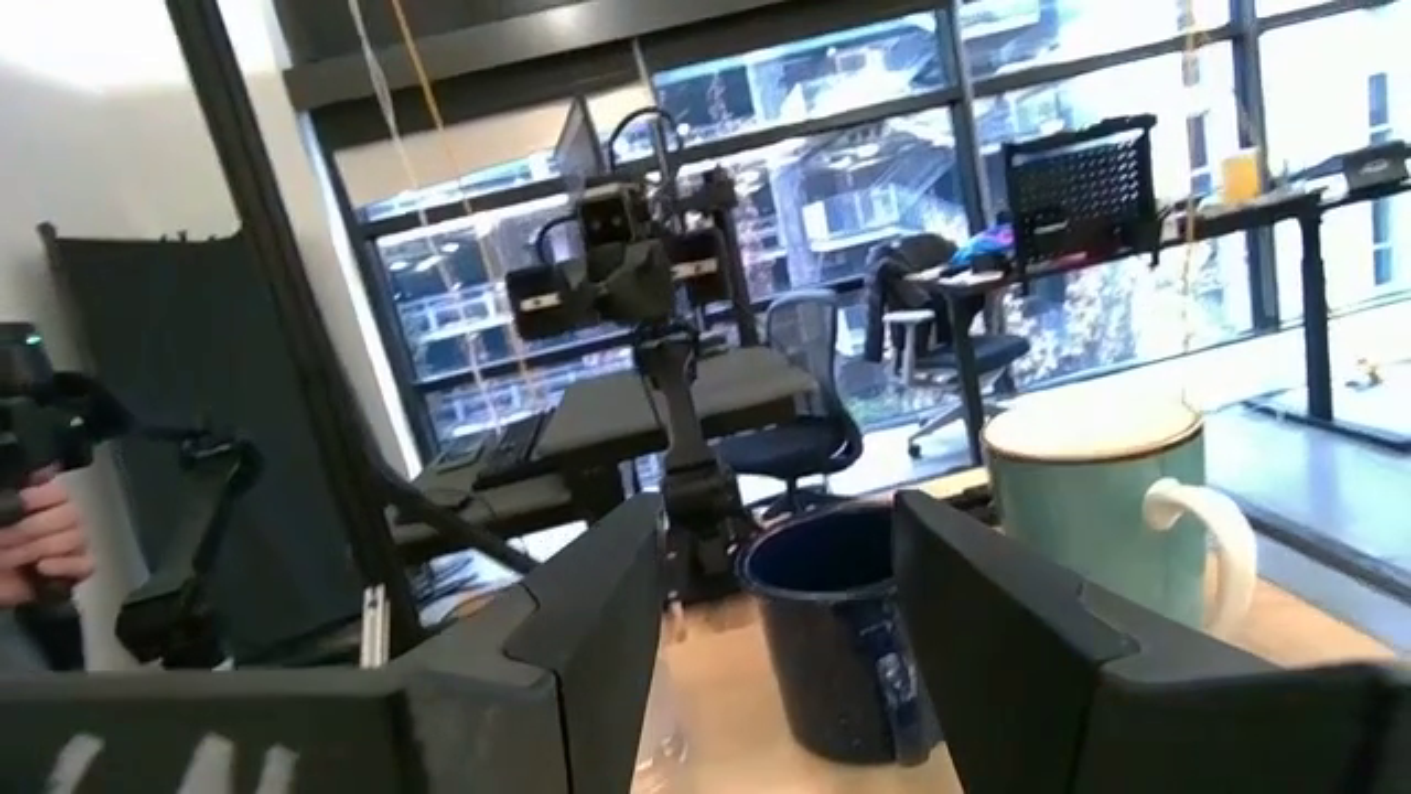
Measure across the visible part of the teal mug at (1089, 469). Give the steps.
Actual span ≈ 12.0 cm
Edge pixels: (991, 423), (1254, 548)
Span in pixels = √((1254 − 991)² + (548 − 423)²) = 291 px
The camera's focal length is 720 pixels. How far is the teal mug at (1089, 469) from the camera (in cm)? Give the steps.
Distance = focal length × actual span ÷ span in pixels = 720 × 12.0 ÷ 291 = 29.7 cm
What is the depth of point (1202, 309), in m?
3.767
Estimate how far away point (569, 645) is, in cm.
6.2
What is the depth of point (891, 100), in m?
3.650
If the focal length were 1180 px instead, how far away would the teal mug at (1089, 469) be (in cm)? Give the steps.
Distance = focal length × actual span ÷ span in pixels = 1180 × 12.0 ÷ 291 = 48.7 cm
